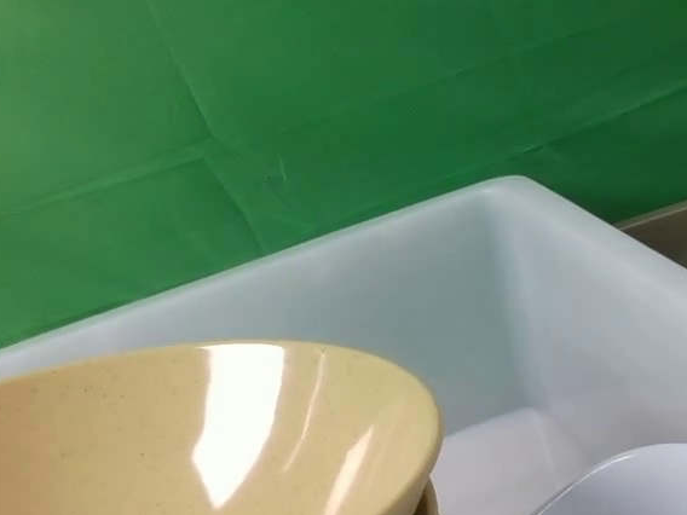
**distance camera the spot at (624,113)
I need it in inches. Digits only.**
27.2

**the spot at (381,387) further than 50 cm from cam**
nope

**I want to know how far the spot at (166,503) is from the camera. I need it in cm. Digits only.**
39.9

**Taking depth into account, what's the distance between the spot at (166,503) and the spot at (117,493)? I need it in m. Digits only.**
0.020

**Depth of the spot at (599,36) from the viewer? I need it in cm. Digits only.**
67.3

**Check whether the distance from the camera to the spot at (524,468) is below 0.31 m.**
nope

